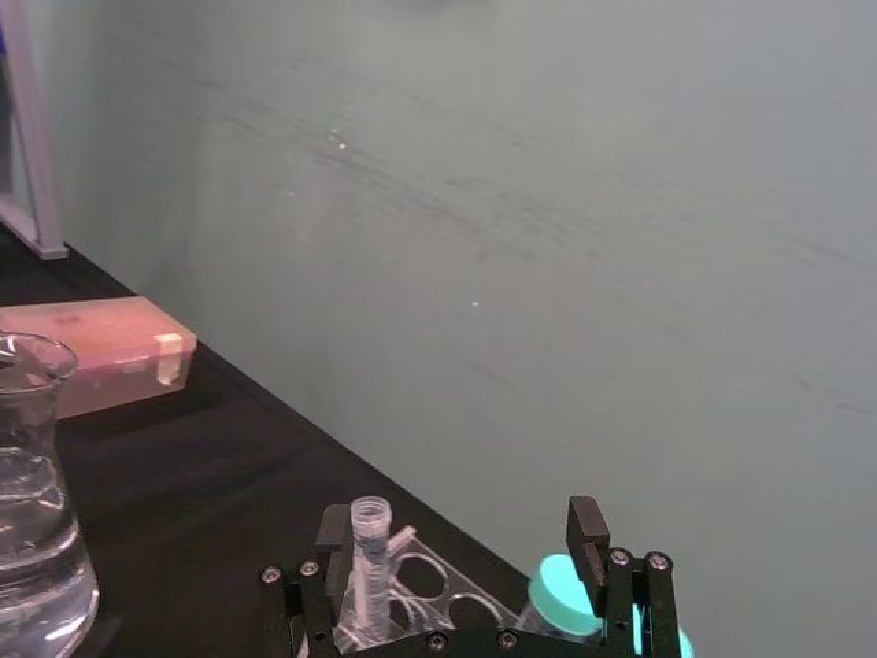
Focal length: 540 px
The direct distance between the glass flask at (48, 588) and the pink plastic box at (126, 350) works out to 8.5 in.
